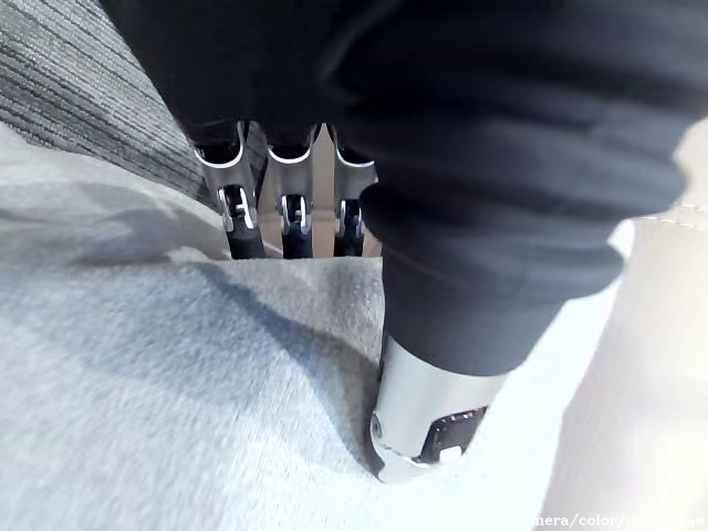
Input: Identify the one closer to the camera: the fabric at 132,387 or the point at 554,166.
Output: The closer one is the point at 554,166.
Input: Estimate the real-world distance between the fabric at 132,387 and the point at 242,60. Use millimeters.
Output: I get 72 millimeters.
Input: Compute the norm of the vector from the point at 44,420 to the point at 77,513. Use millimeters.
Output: Close to 18 millimeters.
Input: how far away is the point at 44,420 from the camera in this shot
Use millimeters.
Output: Somewhere near 63 millimeters.
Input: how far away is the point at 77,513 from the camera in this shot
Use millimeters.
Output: About 61 millimeters from the camera.
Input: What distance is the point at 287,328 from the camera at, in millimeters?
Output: Its depth is about 91 millimeters.
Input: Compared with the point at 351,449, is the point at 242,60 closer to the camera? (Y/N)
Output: Y
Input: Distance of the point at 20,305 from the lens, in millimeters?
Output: Estimated at 73 millimeters.
